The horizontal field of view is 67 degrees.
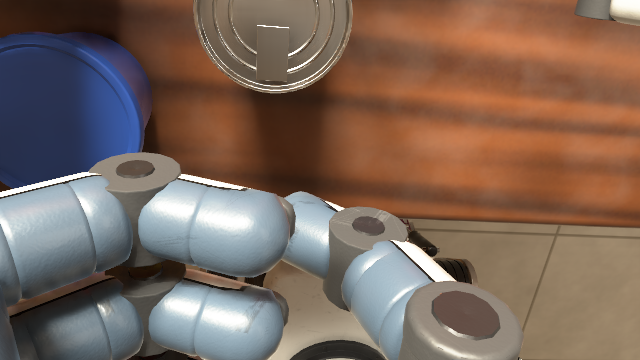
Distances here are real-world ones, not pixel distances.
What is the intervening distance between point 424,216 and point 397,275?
1.032 ft

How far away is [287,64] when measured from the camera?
0.21 meters

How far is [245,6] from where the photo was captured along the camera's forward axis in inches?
8.08

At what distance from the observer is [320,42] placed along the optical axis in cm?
21.4

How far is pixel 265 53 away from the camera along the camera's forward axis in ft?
0.70

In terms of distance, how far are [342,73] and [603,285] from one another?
150.0cm

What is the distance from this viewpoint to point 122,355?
3.62 inches

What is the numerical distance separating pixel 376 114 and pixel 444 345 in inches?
11.46

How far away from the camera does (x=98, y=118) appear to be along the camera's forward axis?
0.28 meters

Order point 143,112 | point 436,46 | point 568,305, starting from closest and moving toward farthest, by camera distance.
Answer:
point 143,112
point 436,46
point 568,305

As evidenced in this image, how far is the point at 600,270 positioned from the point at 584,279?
53 millimetres

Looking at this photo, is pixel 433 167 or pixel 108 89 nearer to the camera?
pixel 108 89

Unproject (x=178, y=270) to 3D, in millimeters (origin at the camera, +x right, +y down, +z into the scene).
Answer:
(-29, 19, 99)

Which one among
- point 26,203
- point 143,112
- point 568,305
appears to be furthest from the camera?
point 568,305

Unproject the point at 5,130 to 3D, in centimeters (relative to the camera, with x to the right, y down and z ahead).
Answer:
(-18.5, -2.9, 28.3)

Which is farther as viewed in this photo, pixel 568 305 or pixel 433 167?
pixel 568 305

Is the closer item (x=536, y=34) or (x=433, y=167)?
(x=536, y=34)

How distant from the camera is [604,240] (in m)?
1.42

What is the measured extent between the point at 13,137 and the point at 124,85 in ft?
0.25

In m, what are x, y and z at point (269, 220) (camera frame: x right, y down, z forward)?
(-0.009, 0.007, 0.082)

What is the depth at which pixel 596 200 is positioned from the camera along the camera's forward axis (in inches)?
16.08

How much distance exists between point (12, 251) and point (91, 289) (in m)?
0.02

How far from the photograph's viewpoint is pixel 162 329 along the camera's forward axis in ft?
0.31
